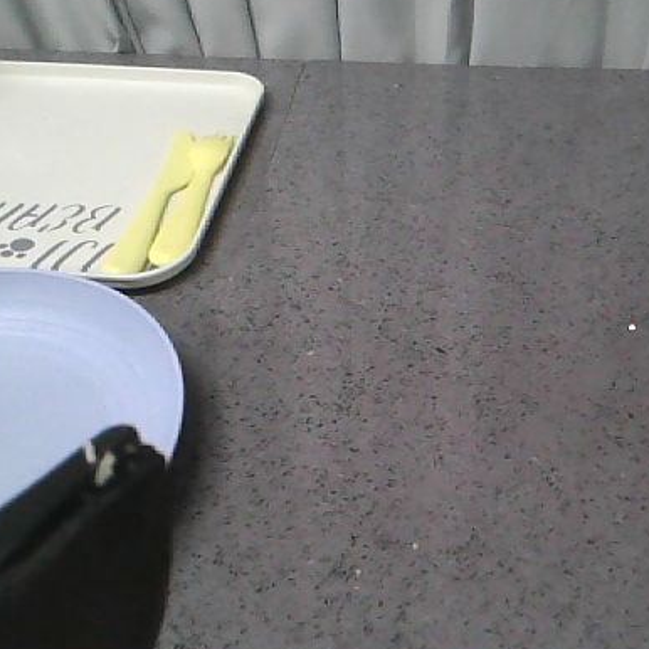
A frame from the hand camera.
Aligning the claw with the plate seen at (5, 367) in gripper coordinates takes 20.5 cm left and 12.8 cm down.
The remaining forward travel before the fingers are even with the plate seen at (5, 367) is 26.8 cm.
